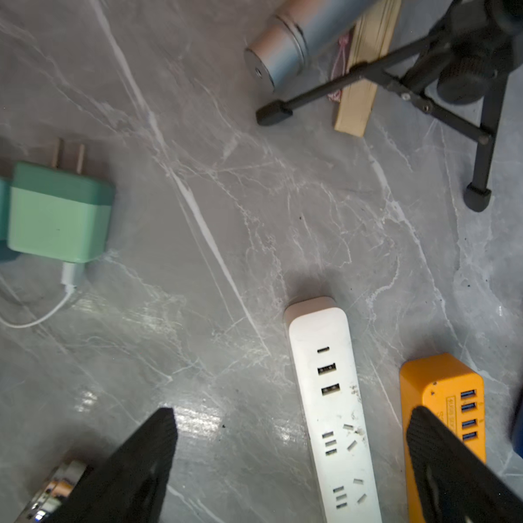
Estimate the distance from the fingertips to the pale green adapter.
a. 15.8 cm
b. 26.2 cm
a
What would it take, sideways and vertically, for the arm to point at the black microphone tripod?
a. 7.3 cm left, 9.1 cm down
b. 7.3 cm right, 9.1 cm up
c. 7.3 cm right, 9.1 cm down
d. 7.3 cm left, 9.1 cm up
b
